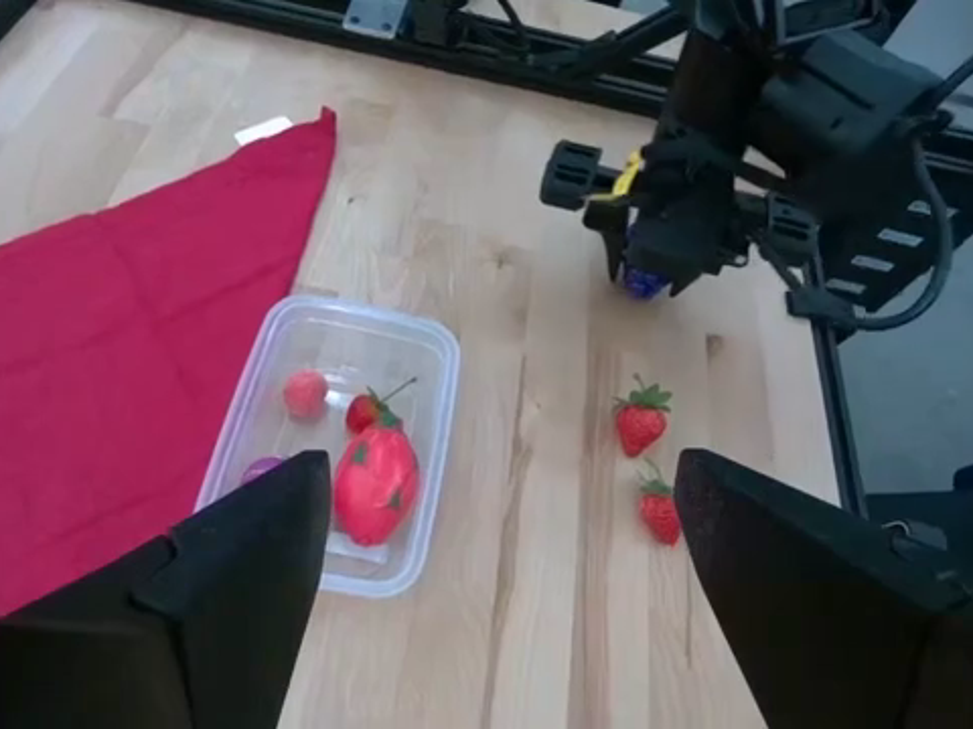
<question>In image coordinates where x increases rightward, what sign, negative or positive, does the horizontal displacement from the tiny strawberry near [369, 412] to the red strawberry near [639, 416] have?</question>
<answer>positive</answer>
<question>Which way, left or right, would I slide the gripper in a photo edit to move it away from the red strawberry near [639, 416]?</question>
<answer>left</answer>
